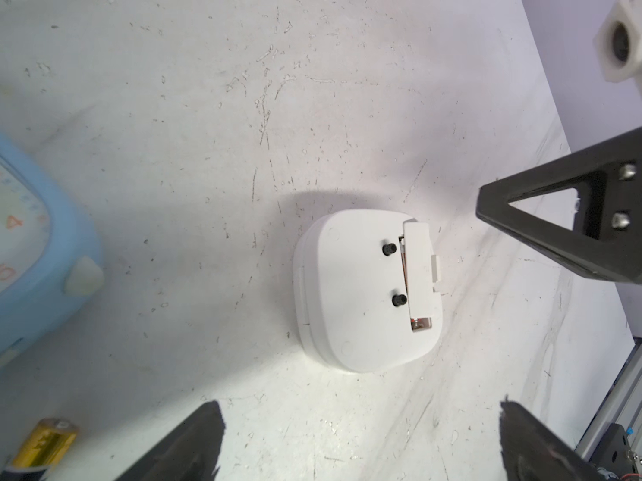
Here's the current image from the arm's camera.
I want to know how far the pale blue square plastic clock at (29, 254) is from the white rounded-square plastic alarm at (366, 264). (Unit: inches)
5.4 inches.

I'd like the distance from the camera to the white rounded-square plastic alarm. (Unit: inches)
6.7 inches.

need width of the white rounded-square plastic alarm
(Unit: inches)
3.5 inches.

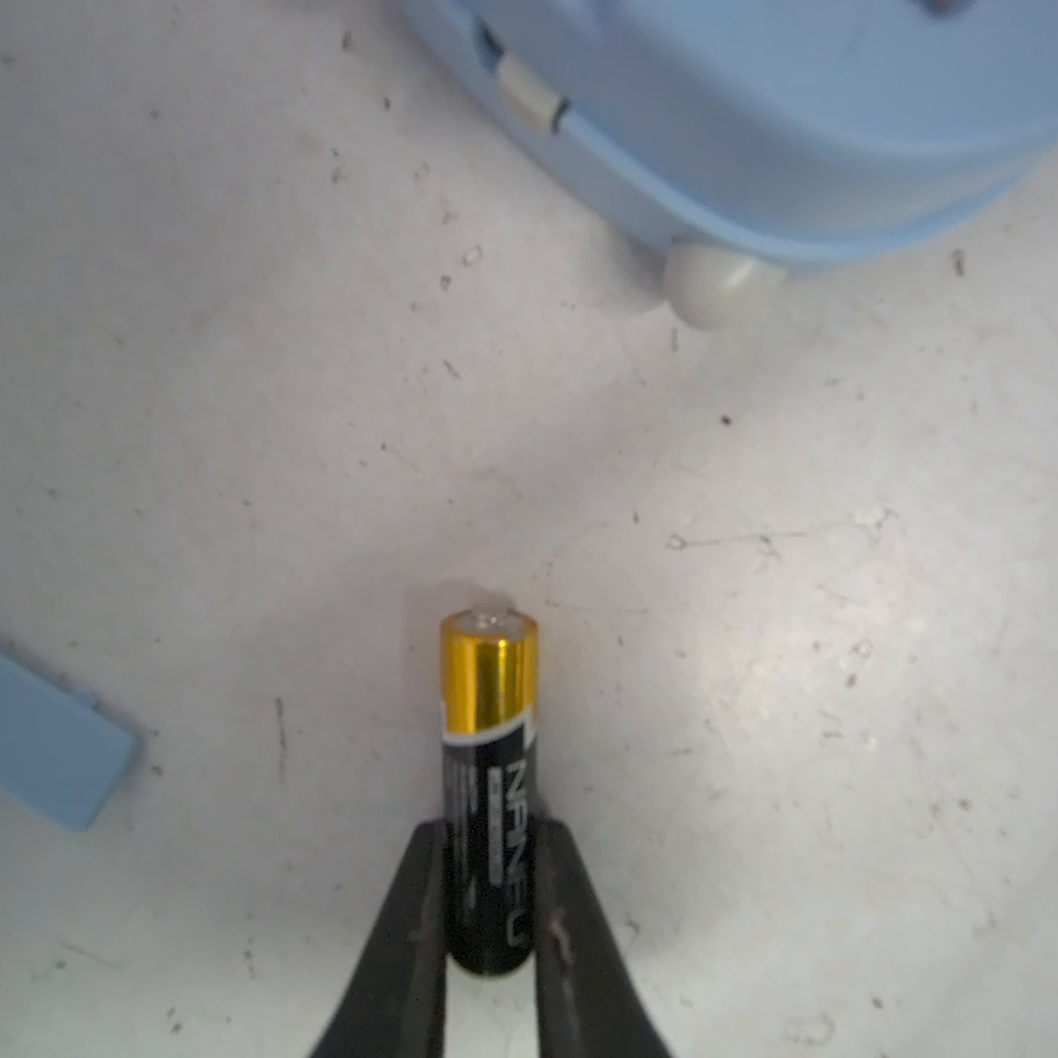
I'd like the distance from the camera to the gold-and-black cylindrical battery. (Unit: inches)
3.2 inches.

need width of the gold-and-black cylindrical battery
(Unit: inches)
0.5 inches.

